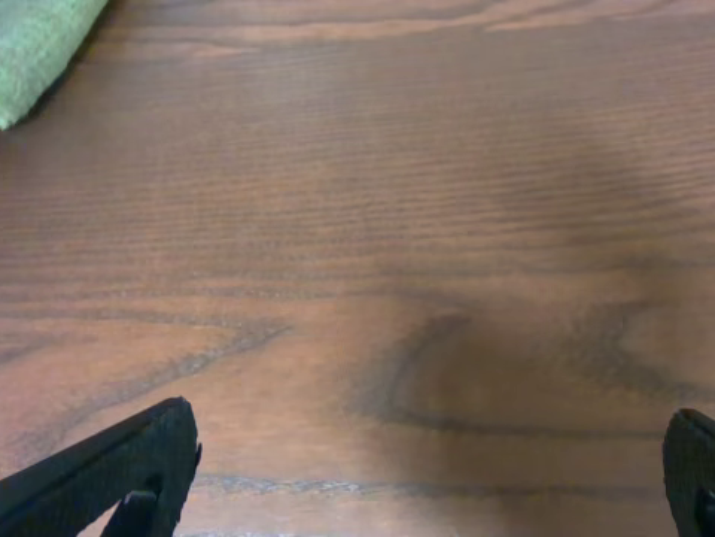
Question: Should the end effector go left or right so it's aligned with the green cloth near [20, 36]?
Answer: Left

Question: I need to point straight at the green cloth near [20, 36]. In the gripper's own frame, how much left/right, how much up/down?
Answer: 9.2 in left and 3.0 in up

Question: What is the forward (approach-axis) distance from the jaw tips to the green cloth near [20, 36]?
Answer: 9.0 in

